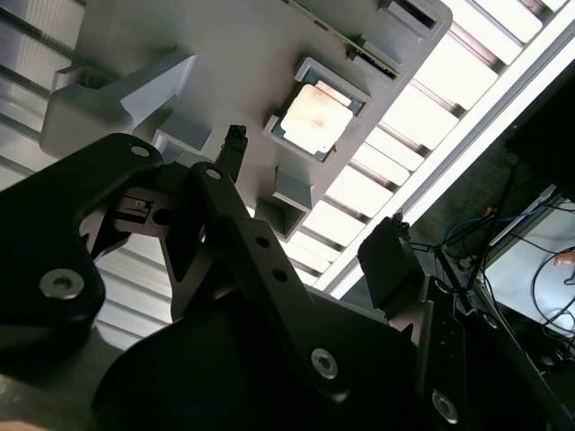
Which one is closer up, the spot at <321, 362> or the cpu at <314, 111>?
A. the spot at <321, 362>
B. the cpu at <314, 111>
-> A. the spot at <321, 362>
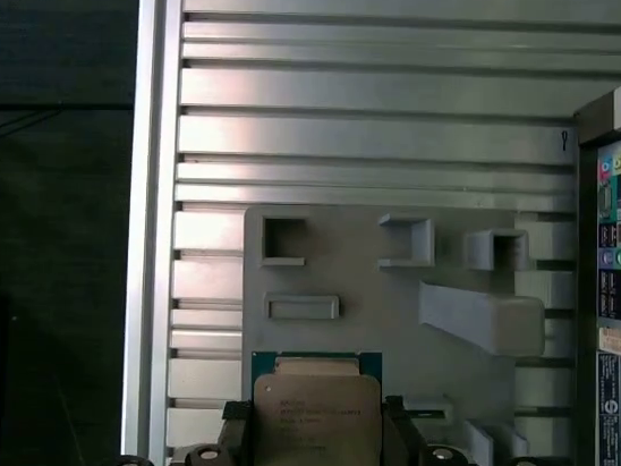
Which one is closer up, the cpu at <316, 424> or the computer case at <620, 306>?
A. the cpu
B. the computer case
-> A. the cpu
